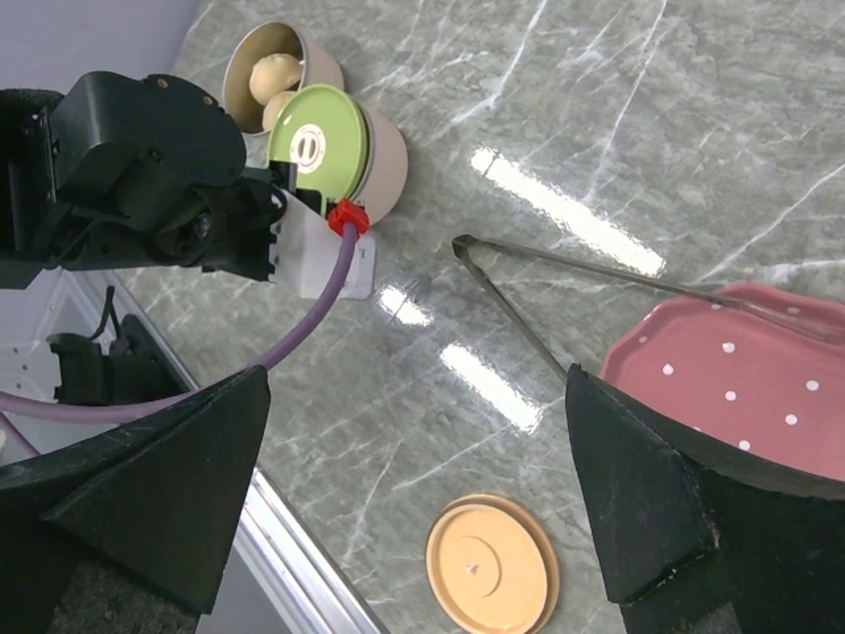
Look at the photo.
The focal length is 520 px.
Q: how much to nudge the hand left or right for the beige lid
[cm]
A: 5 centimetres to the right.
Q: Along the approach direction, how far must the gripper still advance to reach the beige lid (cm)?
A: 3 centimetres.
